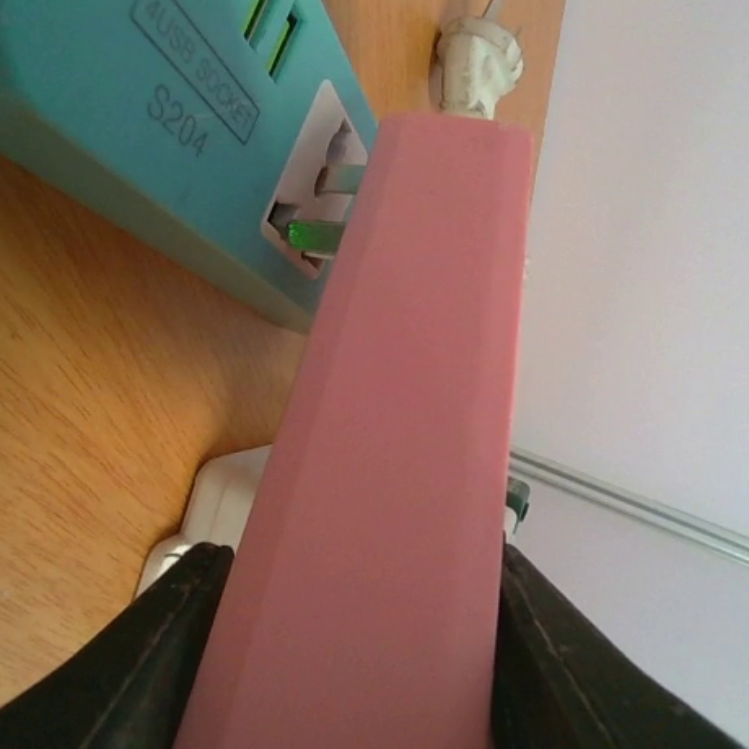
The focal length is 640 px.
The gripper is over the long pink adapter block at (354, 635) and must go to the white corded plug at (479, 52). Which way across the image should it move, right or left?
Right.
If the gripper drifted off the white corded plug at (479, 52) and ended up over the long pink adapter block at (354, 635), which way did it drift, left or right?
Left.
